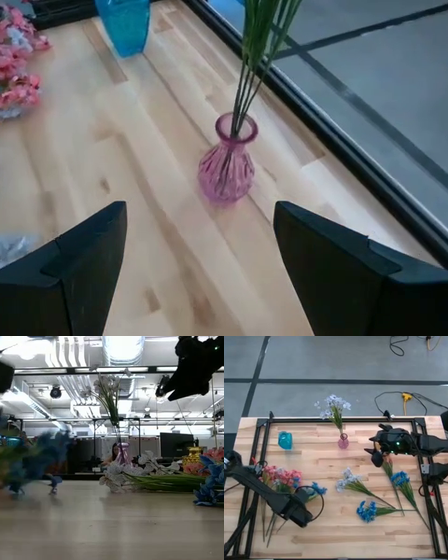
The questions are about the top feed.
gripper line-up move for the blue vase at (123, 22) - 94 millimeters to the left; 95 millimeters up
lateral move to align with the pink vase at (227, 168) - 35 millimeters to the right
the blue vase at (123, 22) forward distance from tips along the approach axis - 398 millimeters
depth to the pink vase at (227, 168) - 293 millimeters
